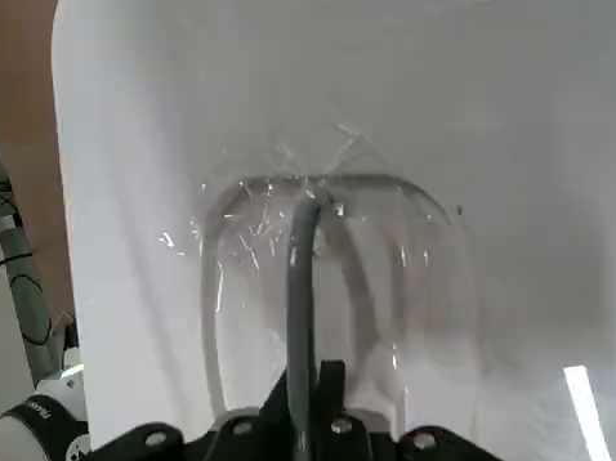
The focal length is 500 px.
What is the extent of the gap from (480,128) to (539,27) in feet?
0.110

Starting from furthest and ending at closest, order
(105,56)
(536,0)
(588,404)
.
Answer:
1. (105,56)
2. (588,404)
3. (536,0)

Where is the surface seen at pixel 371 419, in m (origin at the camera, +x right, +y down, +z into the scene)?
(0.015, 0.043, 0.115)

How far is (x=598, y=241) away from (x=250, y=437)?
118 mm

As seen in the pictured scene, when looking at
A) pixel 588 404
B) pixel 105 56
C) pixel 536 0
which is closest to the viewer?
pixel 536 0

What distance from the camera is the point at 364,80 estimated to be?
16.2cm

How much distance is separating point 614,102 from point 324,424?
0.397ft

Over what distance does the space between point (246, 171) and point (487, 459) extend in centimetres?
12.3

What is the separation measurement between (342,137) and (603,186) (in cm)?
8.4

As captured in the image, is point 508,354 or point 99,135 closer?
point 508,354

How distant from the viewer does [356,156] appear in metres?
0.169

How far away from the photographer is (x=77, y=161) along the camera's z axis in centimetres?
19.9

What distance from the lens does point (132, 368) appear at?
20.8 cm

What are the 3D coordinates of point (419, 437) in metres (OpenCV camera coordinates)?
(0.023, 0.043, 0.104)

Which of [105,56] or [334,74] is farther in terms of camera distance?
[105,56]

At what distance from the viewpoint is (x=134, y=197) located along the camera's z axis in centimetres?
19.7

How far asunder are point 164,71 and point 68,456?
463 millimetres

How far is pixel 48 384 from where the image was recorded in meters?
0.569

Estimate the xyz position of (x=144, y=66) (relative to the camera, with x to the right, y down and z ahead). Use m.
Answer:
(-0.059, -0.060, 0.184)

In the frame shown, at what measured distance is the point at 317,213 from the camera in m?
0.173

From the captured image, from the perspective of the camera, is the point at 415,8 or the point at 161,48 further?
the point at 161,48

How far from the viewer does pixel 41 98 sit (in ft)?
2.165

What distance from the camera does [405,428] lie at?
181 mm
